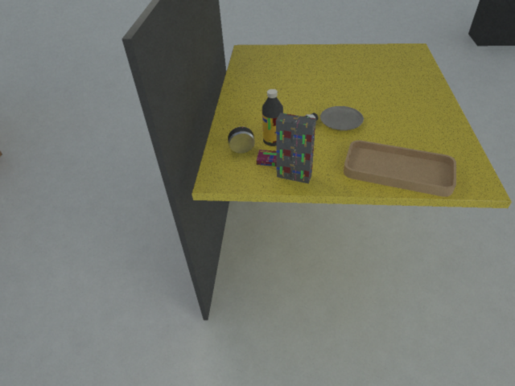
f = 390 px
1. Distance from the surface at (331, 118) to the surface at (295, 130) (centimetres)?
39.1 centimetres
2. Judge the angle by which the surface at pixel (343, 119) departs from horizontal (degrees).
0 deg
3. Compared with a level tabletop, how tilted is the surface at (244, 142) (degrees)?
90 deg
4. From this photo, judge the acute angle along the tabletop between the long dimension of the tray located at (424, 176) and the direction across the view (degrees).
20 deg
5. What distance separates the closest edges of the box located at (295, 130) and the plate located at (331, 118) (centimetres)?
23.4 centimetres
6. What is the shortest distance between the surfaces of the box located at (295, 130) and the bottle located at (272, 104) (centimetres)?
11.8 centimetres
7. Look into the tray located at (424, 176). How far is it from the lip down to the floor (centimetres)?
2.4 centimetres
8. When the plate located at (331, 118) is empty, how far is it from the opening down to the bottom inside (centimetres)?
1.3 centimetres
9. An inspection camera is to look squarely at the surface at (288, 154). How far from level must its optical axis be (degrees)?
0 deg
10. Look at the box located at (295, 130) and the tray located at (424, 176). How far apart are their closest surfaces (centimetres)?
9.7 centimetres
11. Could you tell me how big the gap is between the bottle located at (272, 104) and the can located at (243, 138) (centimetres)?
3.6 centimetres
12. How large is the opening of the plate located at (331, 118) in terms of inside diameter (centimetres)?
14.3 centimetres
